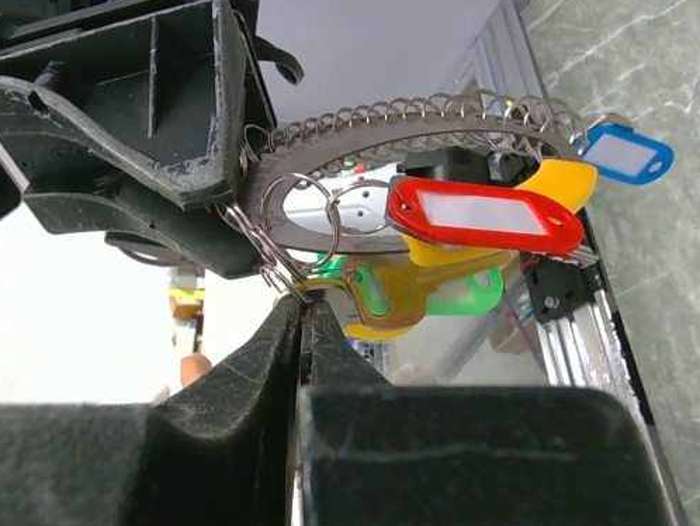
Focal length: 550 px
Q1. Distance to point column 3, row 366 exceeds distance to point column 387, row 409 by how much?
A1. The front-to-back separation from point column 387, row 409 back to point column 3, row 366 is 2573 mm.

Q2. distance from point column 367, row 355 to point column 321, row 281?
A2. The segment joining point column 367, row 355 and point column 321, row 281 has a length of 824 mm.

Q3. Which is closest to the camera between point column 58, row 99 and point column 166, row 290?
A3. Out of point column 58, row 99 and point column 166, row 290, closest to the camera is point column 58, row 99.

Q4. For point column 321, row 281 and point column 367, row 355, whose distance to the camera is larger?
A4. Looking at point column 321, row 281 and point column 367, row 355, the one further back is point column 367, row 355.

Q5. Quick one: depth of point column 127, row 131?
A5. Looking through the camera, point column 127, row 131 is about 156 mm away.

